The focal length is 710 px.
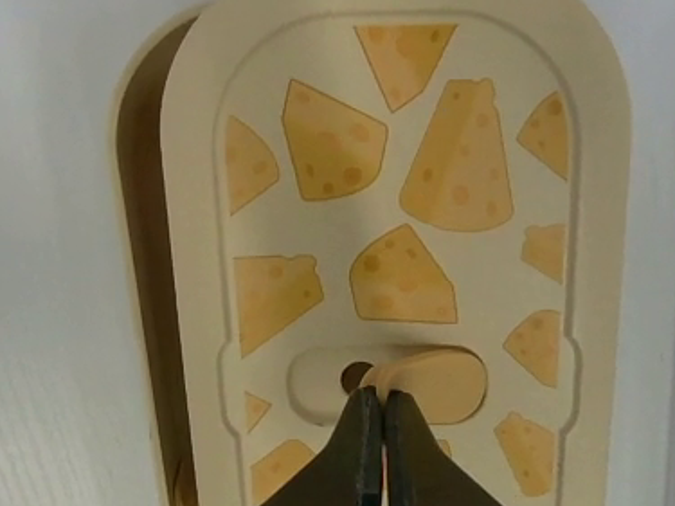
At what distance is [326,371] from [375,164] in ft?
0.15

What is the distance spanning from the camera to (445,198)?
5.73 inches

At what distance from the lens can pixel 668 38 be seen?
0.794 feet

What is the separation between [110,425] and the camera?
220 mm

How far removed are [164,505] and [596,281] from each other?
152 millimetres

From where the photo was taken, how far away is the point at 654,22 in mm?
241

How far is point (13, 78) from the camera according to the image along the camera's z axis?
21.3cm

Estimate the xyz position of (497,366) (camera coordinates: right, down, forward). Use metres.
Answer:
(0.035, 0.025, 0.150)

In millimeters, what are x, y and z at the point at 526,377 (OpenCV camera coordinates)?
(41, 27, 150)

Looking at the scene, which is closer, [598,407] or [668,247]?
[598,407]

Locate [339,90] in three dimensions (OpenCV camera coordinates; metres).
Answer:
(0.001, -0.032, 0.143)

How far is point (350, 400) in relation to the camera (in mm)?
138

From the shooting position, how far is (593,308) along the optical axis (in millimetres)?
147

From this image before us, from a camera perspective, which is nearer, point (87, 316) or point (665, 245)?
point (87, 316)

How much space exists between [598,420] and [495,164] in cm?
6.1

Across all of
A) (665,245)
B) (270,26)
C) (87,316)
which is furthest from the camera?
(665,245)

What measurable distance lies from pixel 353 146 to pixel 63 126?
0.360ft

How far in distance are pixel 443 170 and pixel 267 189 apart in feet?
0.12

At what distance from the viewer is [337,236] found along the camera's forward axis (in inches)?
5.82

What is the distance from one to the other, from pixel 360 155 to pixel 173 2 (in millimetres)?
105

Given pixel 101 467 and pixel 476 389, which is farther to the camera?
pixel 101 467

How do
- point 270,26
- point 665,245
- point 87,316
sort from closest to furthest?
point 270,26 → point 87,316 → point 665,245

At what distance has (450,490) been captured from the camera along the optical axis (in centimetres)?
8.9
